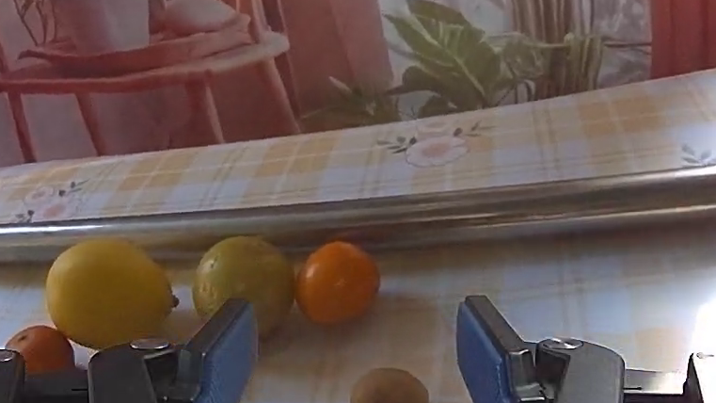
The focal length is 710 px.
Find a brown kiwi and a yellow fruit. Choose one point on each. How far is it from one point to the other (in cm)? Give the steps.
Brown kiwi: at (390, 400), depth ~ 25.1 cm
Yellow fruit: at (245, 268), depth ~ 31.0 cm
Difference across the image ~ 7.4 cm
Depth difference = 31.0 - 25.1 = 5.9 cm
Straight-line distance = sqrt(difference across the image**2 + depth difference**2) = sqrt(7.4**2 + 5.9**2) = 9.5 cm
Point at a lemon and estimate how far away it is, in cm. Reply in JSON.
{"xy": [108, 294], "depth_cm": 31.3}
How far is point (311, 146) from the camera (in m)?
0.482
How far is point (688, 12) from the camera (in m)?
0.653
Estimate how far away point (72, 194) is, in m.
0.496
